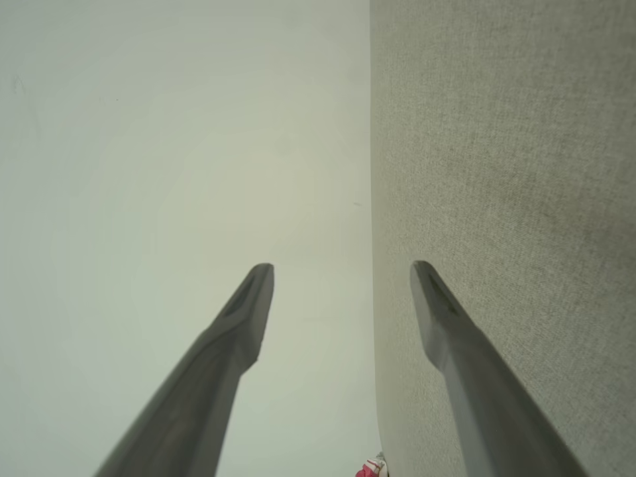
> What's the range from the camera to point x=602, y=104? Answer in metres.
0.101 metres from the camera.
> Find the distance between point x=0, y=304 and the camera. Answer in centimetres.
Looks like 70.9 centimetres.
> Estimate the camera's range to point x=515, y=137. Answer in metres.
The depth is 0.141 metres.
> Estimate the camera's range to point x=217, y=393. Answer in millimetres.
Its depth is about 67 millimetres.
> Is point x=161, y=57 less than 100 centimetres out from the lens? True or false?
True.
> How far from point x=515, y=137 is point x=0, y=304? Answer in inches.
Looks like 37.5 inches.
